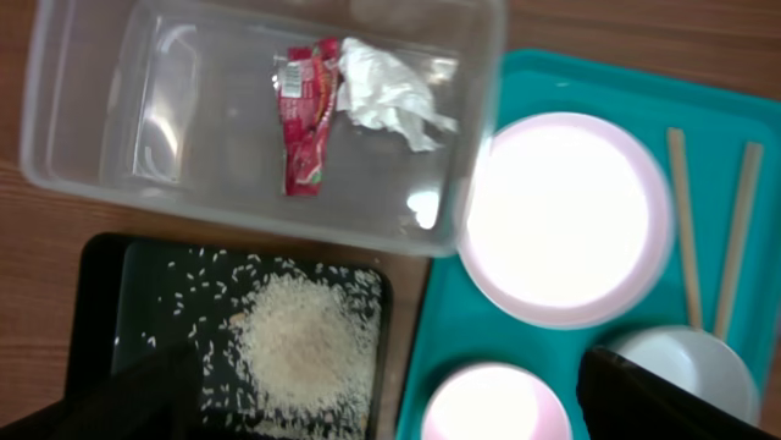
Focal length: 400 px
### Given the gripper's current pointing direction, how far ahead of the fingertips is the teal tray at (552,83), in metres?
0.310 m

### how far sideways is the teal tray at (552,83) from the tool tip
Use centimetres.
right: 14.7 cm

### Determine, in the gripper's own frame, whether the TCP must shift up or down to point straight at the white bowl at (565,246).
down

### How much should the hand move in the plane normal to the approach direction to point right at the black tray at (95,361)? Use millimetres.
left: 274 mm; down: 203 mm

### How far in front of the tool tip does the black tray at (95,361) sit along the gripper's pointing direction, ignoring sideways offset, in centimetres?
19.7 cm

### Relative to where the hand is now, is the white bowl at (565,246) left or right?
right

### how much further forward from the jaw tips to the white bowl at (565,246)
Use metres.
0.244 m

